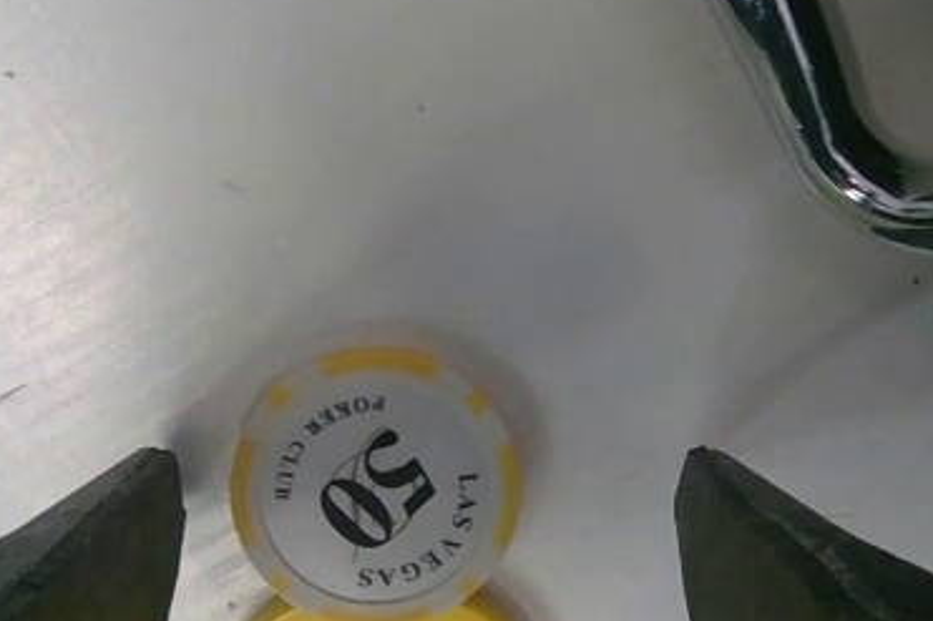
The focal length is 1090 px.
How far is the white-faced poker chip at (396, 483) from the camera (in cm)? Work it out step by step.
Real size ~ 4.1 cm
Opposite edges: (232, 483), (521, 483)
Size in pixels = 521 - 232 = 289 px
Distance = focal length * real size / size in pixels = 1090 * 4.1 / 289 = 15.5 cm
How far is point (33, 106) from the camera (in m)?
0.134
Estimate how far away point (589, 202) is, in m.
0.142
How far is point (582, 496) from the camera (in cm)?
15.8
